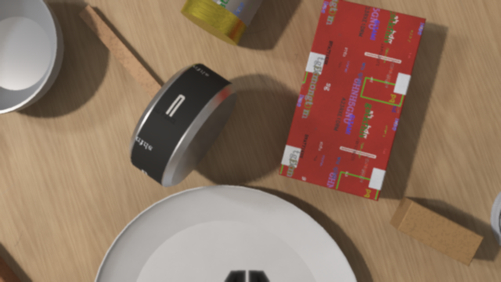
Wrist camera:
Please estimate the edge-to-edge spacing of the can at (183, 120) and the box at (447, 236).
roughly 0.141 meters
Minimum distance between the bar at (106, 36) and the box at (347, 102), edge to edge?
roughly 0.092 meters
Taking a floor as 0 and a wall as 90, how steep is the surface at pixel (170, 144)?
roughly 14°
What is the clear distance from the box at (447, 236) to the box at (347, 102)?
roughly 0.019 meters
